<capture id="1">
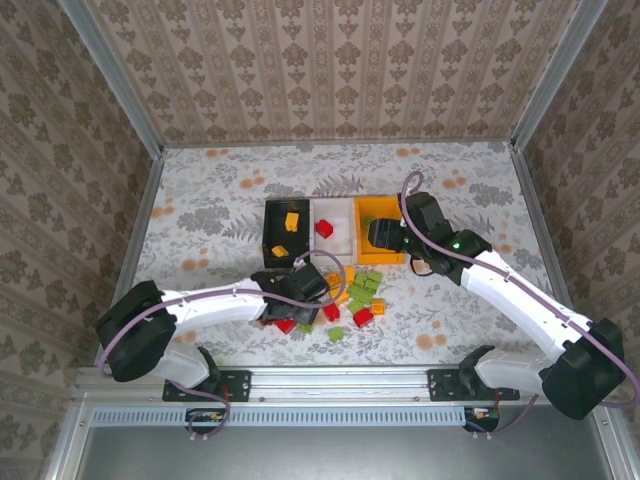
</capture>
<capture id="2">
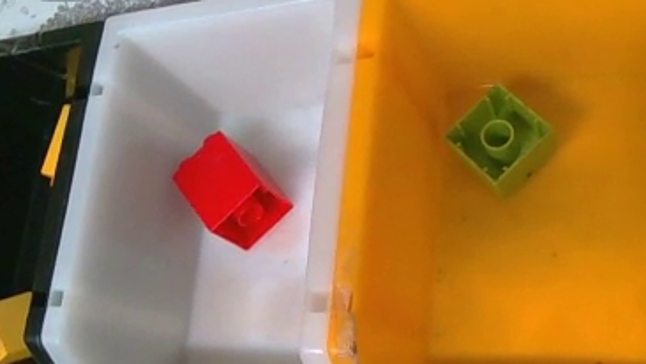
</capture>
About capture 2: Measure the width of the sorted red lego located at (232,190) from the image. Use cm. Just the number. 3
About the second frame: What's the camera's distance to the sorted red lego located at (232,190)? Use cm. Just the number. 30
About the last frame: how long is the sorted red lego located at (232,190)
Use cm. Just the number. 5
